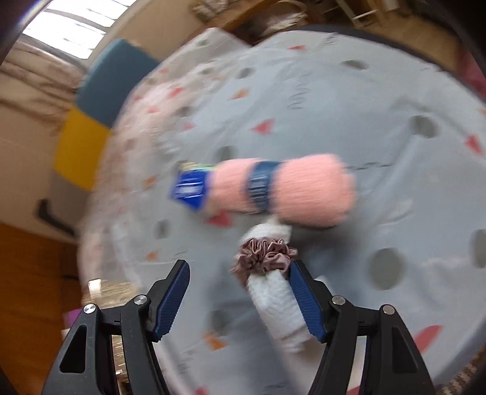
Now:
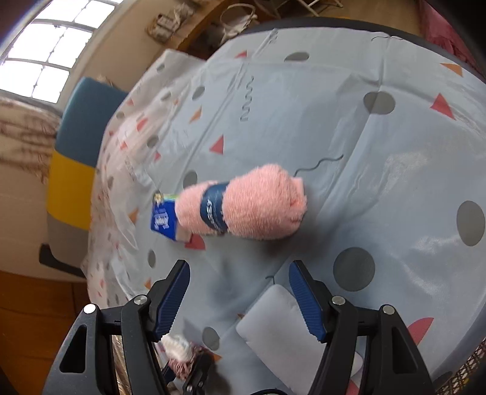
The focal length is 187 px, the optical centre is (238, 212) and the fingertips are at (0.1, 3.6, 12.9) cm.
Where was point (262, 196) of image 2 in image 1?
[318, 181]
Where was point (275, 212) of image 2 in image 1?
[327, 200]
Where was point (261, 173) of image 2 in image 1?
[319, 160]
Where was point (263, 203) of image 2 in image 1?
[318, 188]
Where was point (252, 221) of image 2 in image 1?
[304, 203]
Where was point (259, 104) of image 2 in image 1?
[311, 97]
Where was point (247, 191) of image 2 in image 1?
[303, 174]
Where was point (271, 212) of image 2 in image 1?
[324, 199]
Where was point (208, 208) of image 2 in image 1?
[254, 182]
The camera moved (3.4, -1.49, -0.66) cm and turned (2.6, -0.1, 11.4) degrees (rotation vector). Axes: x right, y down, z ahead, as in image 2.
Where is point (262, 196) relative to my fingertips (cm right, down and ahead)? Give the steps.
In image 1: (318, 181)
Lens distortion: too large to triangulate
Depth ≈ 12.4 cm
Right of the camera = (x - centre x) × depth / focal length = (262 - 238) × 12.4 / 187 = 1.6 cm
Down from the camera = (y - centre y) × depth / focal length = (196 - 212) × 12.4 / 187 = -1.1 cm
Offset = (right, down, depth) - fingertips = (1.6, -1.1, 12.4) - (0.1, 3.6, 12.9) = (1.5, -4.7, -0.5) cm
Between the fingers? no
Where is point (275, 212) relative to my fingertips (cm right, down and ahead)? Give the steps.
In image 1: (327, 200)
Lens distortion: too large to triangulate
Depth ≈ 12.0 cm
Right of the camera = (x - centre x) × depth / focal length = (275 - 238) × 12.0 / 187 = 2.4 cm
Down from the camera = (y - centre y) × depth / focal length = (212 - 212) × 12.0 / 187 = 0.0 cm
Offset = (right, down, depth) - fingertips = (2.4, 0.0, 12.0) - (0.1, 3.6, 12.9) = (2.3, -3.6, -0.9) cm
Between the fingers? no
